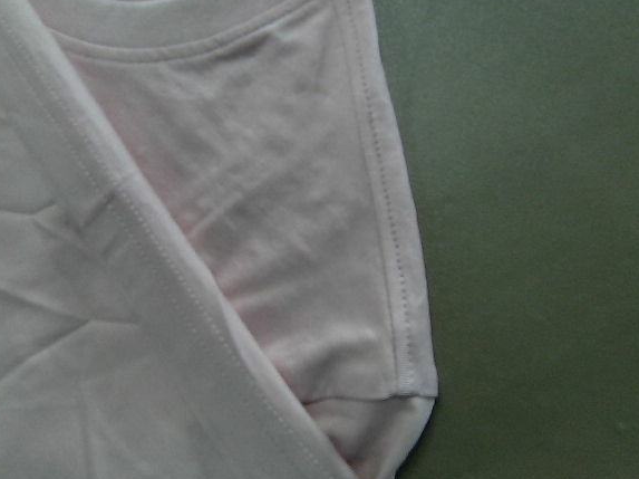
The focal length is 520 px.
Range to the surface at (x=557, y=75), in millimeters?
151 millimeters.
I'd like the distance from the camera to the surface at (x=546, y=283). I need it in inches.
5.8 inches.
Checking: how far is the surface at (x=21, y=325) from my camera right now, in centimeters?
17.3 centimeters.
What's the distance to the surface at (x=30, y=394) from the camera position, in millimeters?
171 millimeters.
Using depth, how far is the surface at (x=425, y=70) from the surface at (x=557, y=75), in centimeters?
3.8 centimeters.
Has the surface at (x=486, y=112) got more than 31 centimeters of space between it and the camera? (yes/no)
No.
